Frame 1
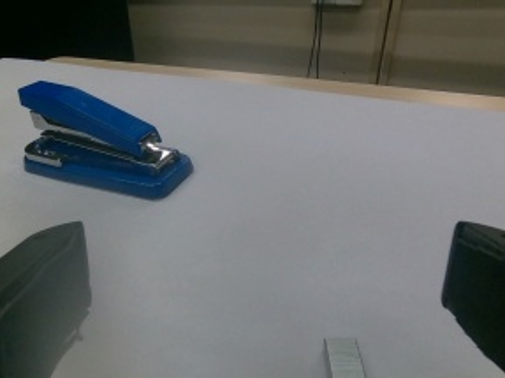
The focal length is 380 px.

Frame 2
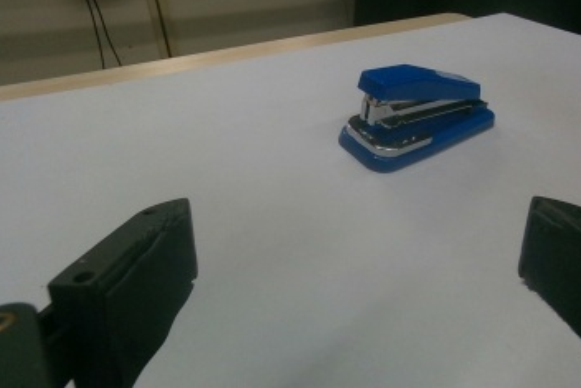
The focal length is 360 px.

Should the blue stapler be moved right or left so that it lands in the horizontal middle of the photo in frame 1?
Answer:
right
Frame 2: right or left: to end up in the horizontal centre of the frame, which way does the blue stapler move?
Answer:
left
